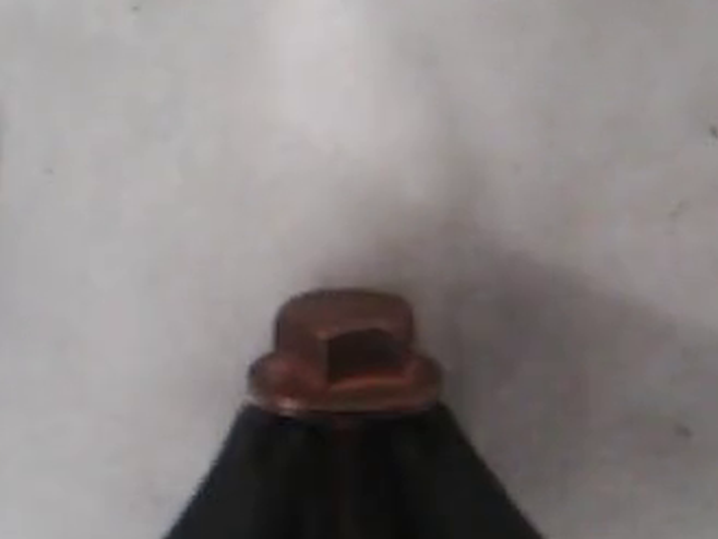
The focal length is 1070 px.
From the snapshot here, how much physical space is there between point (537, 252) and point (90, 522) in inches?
2.50

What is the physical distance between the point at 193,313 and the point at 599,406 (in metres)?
0.048

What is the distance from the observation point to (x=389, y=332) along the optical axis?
109mm

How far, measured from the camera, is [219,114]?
0.403 feet

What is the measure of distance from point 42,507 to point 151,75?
0.055m

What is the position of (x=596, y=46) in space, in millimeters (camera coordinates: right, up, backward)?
(26, 24, -116)

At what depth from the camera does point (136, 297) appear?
0.421 feet

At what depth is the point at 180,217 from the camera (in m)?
0.126

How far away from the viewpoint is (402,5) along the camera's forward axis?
4.63 inches

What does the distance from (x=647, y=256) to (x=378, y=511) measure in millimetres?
40

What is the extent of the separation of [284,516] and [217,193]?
0.043 m

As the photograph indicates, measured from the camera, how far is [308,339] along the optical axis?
108 mm

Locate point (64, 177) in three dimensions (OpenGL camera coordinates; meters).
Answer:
(-0.035, 0.011, -0.127)

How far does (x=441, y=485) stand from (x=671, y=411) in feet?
0.118

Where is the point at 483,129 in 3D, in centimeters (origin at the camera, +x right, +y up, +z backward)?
(1.4, 1.6, -11.9)

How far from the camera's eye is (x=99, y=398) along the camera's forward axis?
13.1 centimetres

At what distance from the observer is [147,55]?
0.404 feet

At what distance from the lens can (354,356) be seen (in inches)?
4.26
